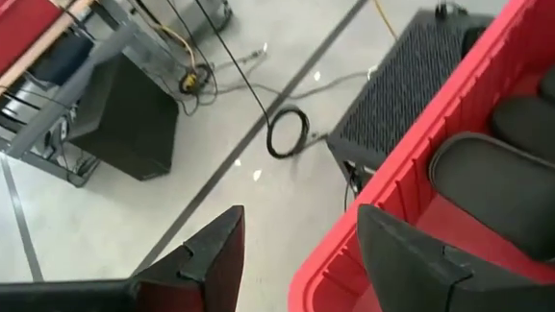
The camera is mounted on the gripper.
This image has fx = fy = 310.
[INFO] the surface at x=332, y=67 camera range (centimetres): 198
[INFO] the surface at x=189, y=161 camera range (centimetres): 215
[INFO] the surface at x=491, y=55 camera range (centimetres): 31
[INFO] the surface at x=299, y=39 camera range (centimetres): 223
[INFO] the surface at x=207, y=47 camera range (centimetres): 275
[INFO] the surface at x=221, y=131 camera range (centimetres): 216
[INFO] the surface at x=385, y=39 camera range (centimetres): 191
